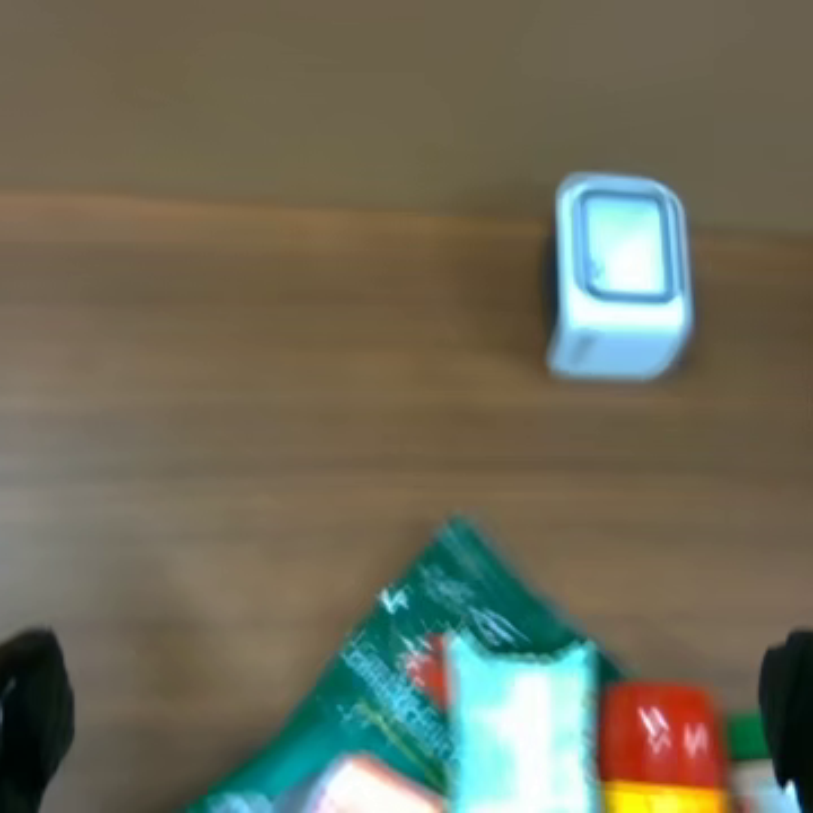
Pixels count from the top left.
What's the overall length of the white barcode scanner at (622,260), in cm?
14.1 cm
